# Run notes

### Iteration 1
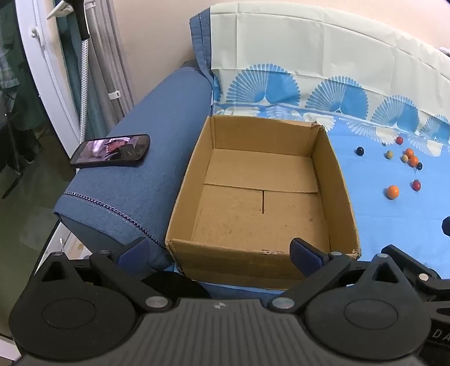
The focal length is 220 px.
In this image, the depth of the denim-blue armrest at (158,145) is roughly 0.404m.
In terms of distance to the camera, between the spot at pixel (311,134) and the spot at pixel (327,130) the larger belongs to the spot at pixel (327,130).
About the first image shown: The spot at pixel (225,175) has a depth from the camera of 0.505m.
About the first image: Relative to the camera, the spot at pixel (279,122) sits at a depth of 0.489m.

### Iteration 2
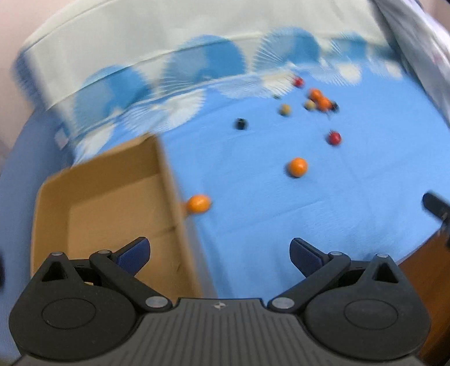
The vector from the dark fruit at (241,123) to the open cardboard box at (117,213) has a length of 0.331m.

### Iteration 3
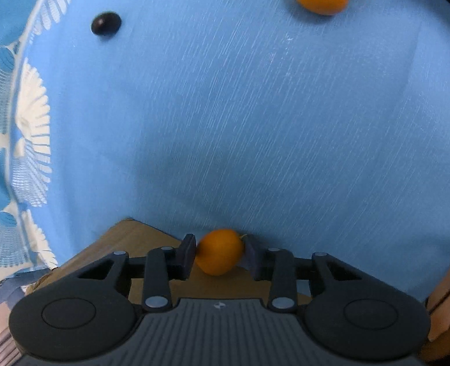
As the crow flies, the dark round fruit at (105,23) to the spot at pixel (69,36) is 0.074m.
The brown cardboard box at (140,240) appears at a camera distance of 0.151m.

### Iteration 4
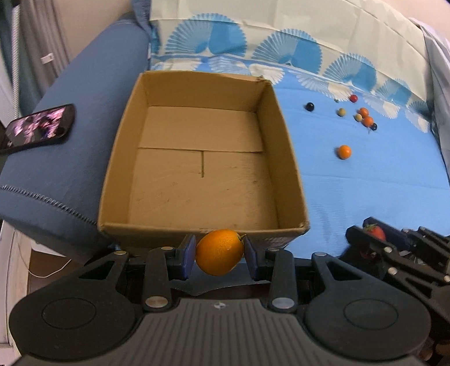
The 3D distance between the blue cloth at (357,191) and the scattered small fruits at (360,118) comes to 0.304m.

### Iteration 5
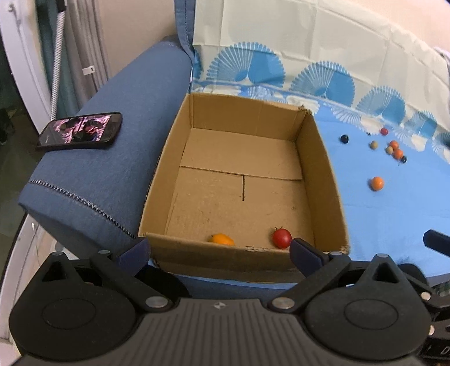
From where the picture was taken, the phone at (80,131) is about 0.280m away.

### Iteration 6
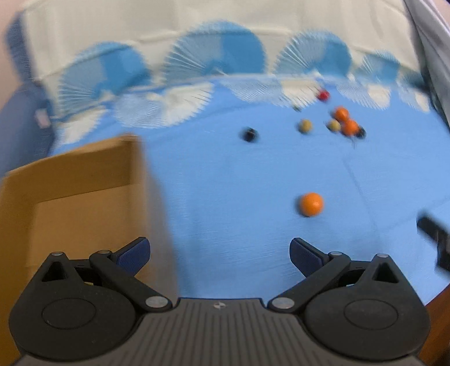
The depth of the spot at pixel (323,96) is 0.480m.
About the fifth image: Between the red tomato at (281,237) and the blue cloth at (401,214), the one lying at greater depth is the blue cloth.
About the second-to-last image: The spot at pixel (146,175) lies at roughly 0.352m from the camera.
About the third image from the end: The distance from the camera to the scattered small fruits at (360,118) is 0.607m.
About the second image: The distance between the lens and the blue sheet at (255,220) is 0.364m.
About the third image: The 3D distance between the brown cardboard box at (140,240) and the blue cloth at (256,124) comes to 0.117m.
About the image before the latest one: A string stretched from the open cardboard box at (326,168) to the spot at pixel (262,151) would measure 0.171m.
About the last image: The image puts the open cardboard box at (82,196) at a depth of 0.316m.
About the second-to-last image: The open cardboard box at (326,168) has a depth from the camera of 0.356m.
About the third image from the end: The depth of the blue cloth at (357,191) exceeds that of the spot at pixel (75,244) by 0.225m.
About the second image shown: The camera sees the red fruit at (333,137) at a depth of 0.431m.
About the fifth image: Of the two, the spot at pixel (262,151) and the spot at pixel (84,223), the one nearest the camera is the spot at pixel (84,223).
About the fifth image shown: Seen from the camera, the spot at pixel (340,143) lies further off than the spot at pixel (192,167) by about 0.141m.
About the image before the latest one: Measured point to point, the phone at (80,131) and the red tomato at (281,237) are 0.372m apart.
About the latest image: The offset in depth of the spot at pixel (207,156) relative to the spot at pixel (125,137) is 0.141m.
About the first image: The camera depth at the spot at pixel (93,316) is 0.045m.
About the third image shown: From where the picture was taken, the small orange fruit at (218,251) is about 0.124m away.
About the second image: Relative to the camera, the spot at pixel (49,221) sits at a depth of 0.327m.
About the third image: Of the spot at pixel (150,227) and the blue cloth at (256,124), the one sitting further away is the spot at pixel (150,227).
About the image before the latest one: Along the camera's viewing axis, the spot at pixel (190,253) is 0.263m out.
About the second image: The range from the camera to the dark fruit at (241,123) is 0.485m.
